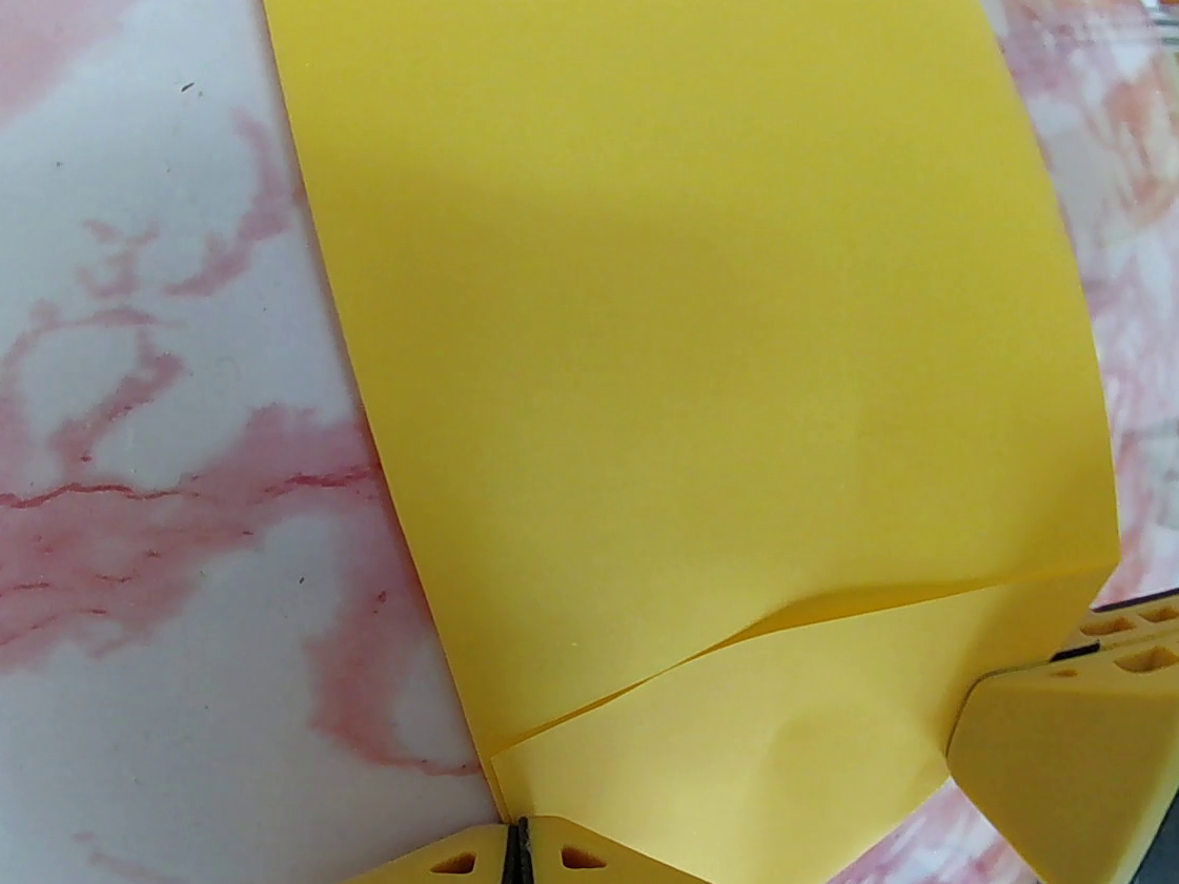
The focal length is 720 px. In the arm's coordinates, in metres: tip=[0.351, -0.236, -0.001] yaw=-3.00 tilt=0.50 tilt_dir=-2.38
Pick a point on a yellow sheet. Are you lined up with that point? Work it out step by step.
Yellow sheet: at (703, 271)
Spot straight below the gripper: (474, 821)
Error right in the image ≈ 0.023 m
Error up in the image ≈ 0.072 m
Image right, in the arm's axes = (cos(yaw), sin(yaw)) = (cos(-3.00), sin(-3.00)) = (-0.990, -0.141)
Image up, in the arm's axes = (-sin(yaw), cos(yaw)) = (0.141, -0.990)
Move = error right × image right + error up × image up = 0.023 × (-0.990, -0.141) + 0.072 × (0.141, -0.990) = (-0.013, -0.075) m
New position = tip + move = (0.351, -0.236) + (-0.013, -0.075) = (0.338, -0.311) m
Length of the move = √((-0.013)² + (-0.075)²) = 0.076 m
Lined up (within 0.02 m)? 0.076 ≥ 0.02, so no
